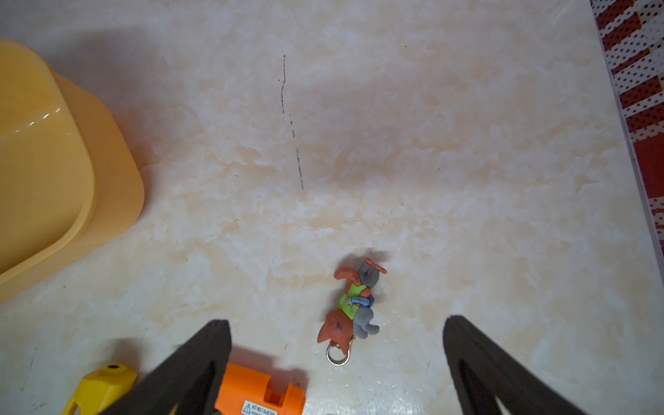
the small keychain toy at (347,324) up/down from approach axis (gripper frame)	down: 9.1 cm
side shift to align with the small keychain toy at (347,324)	right: 1.1 cm
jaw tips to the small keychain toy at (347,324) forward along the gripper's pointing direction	7.6 cm
